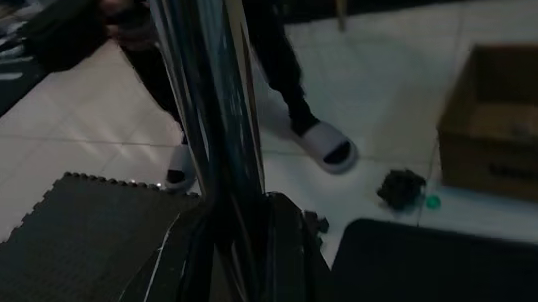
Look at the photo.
Give me the range from the camera to the white slipper at column 321, row 138. Answer: 96.9 centimetres
I'm about to grab the white slipper at column 321, row 138. How wide is it? Answer: 8.9 centimetres
What's the biggest dimension of the white slipper at column 321, row 138? Answer: 13.9 centimetres
